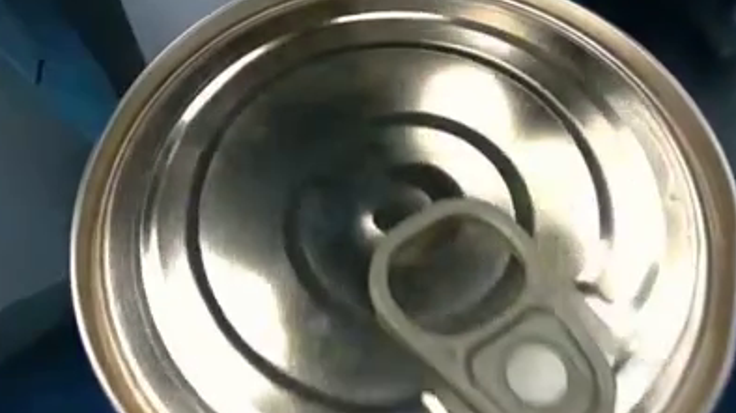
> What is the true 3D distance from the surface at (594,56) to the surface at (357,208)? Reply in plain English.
Around 1.6 inches, point to point.
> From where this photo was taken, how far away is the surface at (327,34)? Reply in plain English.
It's about 3.5 inches away.
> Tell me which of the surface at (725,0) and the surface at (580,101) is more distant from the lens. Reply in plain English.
The surface at (725,0) is the more distant one.
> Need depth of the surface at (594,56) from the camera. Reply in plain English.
The camera is 3.4 inches from the surface at (594,56).
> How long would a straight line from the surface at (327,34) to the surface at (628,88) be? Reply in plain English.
My estimate is 1.7 inches.
